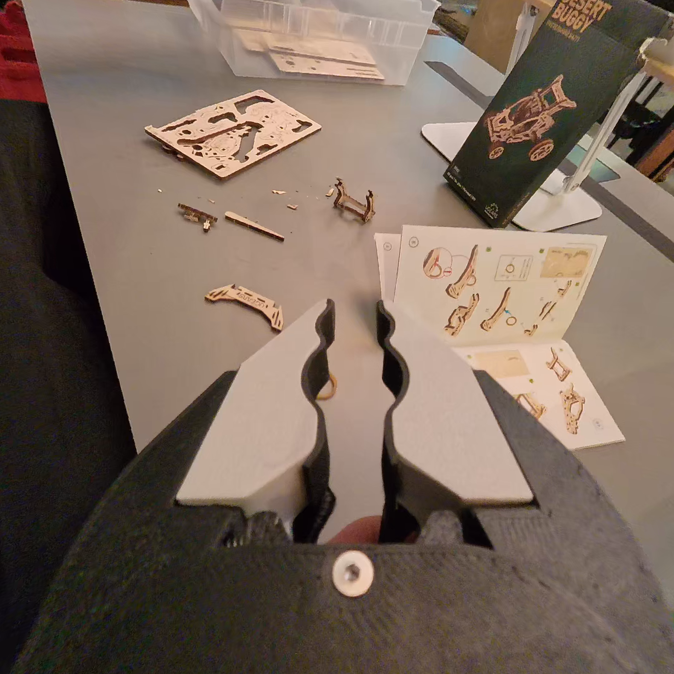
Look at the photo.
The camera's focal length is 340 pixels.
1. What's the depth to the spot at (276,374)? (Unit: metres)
0.093
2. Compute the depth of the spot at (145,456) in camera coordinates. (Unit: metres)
0.073
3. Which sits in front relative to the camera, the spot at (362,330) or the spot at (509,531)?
spot at (509,531)
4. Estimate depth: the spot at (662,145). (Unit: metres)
1.710
